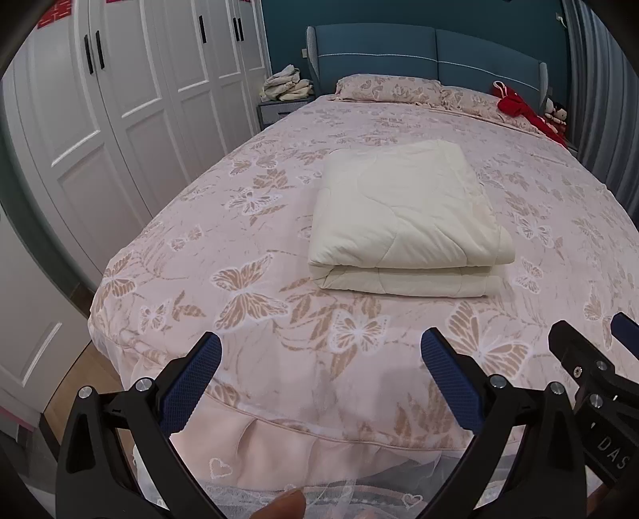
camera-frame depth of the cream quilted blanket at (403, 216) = 25.4 centimetres.
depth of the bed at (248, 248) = 38.6 centimetres.
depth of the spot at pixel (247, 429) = 18.9 centimetres.
